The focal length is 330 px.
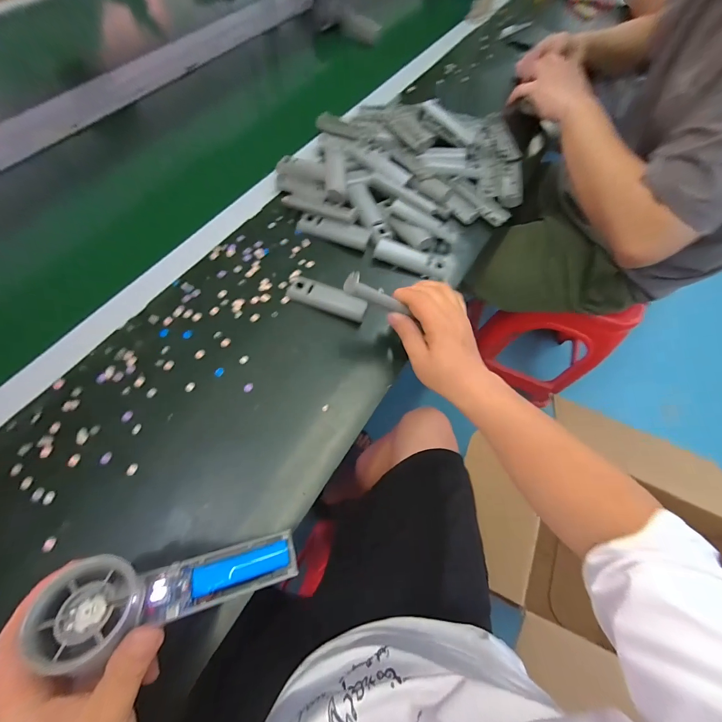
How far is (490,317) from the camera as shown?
113.5 centimetres

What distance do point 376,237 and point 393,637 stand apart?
0.516 m

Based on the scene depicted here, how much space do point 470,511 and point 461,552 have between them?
6.7cm

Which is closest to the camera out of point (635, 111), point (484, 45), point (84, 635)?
point (84, 635)

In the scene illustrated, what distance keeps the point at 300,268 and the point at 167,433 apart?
0.260 meters

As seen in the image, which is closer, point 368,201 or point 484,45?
point 368,201

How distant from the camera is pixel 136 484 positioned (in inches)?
12.64

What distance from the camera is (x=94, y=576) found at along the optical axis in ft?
0.709

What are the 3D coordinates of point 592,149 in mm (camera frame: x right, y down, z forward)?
(365, -333, 516)

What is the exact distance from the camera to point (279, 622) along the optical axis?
1.718 feet

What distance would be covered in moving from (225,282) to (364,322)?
0.191 m

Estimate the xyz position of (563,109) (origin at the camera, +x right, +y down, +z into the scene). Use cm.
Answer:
(34.5, -42.8, 55.8)

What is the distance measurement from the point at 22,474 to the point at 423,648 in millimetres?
462

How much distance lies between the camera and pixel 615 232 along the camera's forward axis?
20.33 inches

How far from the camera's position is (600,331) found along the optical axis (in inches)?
37.06

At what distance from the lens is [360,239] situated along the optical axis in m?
0.459

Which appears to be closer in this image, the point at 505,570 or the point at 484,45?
the point at 505,570

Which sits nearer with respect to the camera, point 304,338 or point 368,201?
point 304,338

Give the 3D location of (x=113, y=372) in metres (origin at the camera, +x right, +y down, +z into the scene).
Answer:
(-0.276, 0.012, 0.365)

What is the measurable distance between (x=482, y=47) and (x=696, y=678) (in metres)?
1.127

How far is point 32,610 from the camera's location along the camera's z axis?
0.195m

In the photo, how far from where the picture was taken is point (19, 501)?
30.4 cm

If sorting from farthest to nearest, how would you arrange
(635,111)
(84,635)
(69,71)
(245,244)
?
(69,71), (635,111), (245,244), (84,635)
